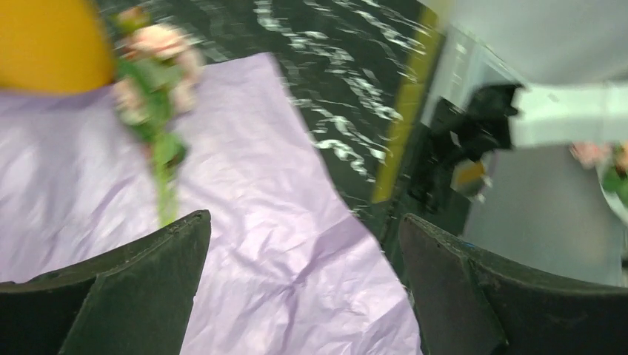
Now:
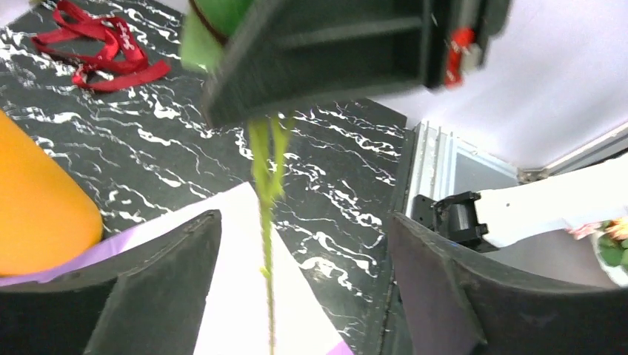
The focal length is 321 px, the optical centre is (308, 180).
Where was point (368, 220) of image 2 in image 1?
[388, 112]
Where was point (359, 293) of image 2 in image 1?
[371, 179]
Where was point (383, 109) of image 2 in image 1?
[417, 4]
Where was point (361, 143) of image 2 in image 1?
[387, 35]
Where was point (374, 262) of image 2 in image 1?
[391, 155]
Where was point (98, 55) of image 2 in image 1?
out of view
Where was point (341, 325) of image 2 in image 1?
[352, 205]
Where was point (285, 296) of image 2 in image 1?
[298, 170]
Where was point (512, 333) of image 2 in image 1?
on the gripper
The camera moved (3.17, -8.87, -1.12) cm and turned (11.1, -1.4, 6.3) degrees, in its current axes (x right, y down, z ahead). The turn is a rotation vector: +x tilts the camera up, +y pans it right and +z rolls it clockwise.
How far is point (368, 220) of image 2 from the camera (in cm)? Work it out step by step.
Match in image 1: (388, 112)
Lens distortion: small
Corrected for the turn = (388, 112) rotated by (-11.1, 1.4, -6.3) degrees = (390, 166)
Shift in y = 166 - 220 = -54 px
Pixels from centre = 166 - 180 = -14 px
Depth = (focal length × move down - pixels from centre × move ahead) / shift = (321 × (-8.87) - (-14) × (-1.12)) / (-54) = (-2847.27 - 15.68) / (-54) = -2862.95 / (-54) = 53.0 cm
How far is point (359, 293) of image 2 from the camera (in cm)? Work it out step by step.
Match in image 1: (371, 179)
Lens distortion: small
Corrected for the turn = (371, 179) rotated by (-11.1, 1.4, -6.3) degrees = (383, 234)
Shift in y = 234 - 293 = -59 px
Pixels from centre = 234 - 180 = 54 px
Depth = (focal length × move down - pixels from centre × move ahead) / shift = (321 × (-8.87) - 54 × (-1.12)) / (-59) = (-2847.27 - (-60.48)) / (-59) = -2786.79 / (-59) = 47.2 cm
